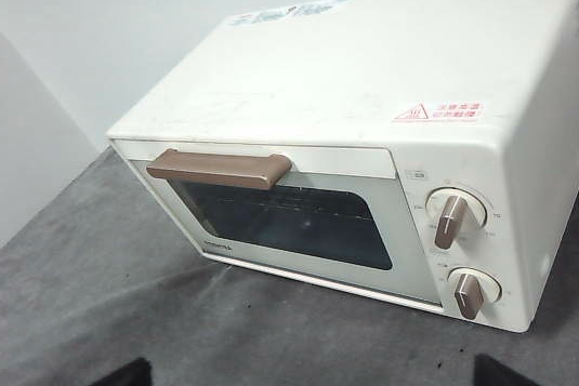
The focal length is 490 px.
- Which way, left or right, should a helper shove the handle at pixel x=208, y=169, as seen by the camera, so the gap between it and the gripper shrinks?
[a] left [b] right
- b
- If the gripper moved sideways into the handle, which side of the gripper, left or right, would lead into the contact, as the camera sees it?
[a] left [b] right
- a
